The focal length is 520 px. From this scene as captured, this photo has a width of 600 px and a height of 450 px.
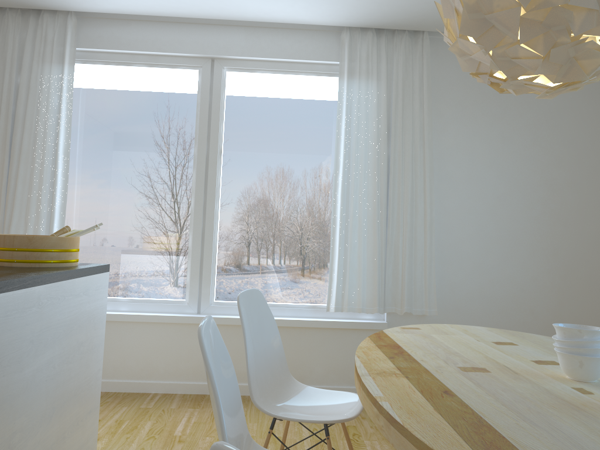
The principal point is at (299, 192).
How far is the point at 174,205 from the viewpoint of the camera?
3867mm

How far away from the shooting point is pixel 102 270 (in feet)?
8.55

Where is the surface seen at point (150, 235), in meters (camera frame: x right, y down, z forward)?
(-1.10, 0.32, 3.84)

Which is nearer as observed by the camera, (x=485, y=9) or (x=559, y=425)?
(x=559, y=425)

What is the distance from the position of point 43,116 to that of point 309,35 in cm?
203

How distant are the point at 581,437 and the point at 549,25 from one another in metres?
1.01

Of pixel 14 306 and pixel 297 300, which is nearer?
pixel 14 306

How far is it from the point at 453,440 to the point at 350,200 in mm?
2740

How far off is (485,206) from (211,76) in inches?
90.3

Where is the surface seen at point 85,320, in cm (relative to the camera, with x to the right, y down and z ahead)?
(-99, 59, 239)

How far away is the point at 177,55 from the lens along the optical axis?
3.92 meters

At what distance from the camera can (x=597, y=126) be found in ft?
13.0

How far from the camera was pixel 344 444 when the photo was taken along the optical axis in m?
2.86

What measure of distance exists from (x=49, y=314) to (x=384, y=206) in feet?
7.76

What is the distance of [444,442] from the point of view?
3.40ft

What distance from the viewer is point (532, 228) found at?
3880mm

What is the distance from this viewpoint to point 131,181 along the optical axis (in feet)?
12.7

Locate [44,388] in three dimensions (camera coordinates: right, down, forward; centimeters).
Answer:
(-98, 76, 199)

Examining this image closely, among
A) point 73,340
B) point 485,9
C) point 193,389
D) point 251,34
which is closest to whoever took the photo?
point 485,9

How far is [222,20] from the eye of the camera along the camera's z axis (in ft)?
12.8

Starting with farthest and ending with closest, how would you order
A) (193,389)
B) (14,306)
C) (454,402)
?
(193,389), (14,306), (454,402)

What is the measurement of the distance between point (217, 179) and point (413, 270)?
5.20 ft
